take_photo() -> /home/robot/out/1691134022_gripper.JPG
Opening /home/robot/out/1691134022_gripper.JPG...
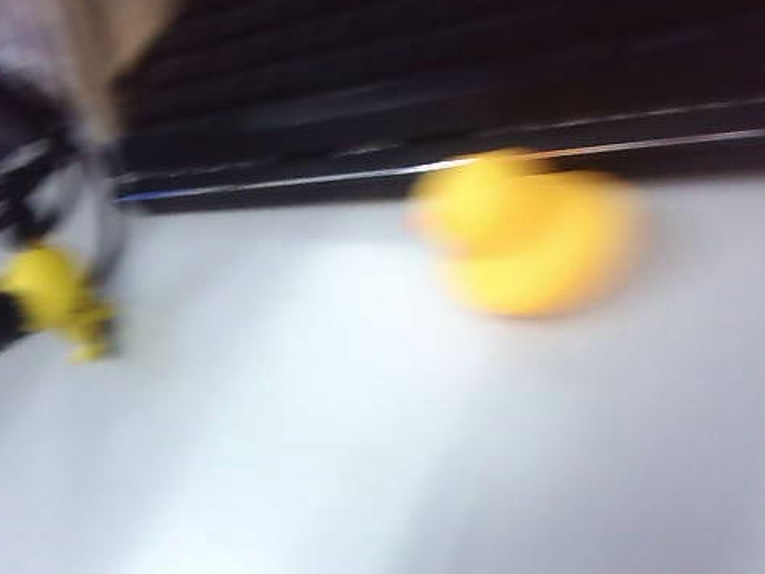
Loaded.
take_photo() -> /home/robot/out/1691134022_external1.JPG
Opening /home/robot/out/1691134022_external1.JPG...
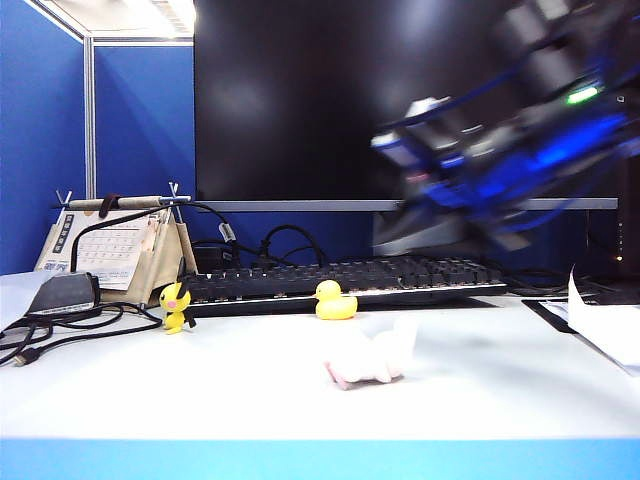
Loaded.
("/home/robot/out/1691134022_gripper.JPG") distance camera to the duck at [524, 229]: 0.199 m
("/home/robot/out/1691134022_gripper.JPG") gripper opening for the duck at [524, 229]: 0.069 m
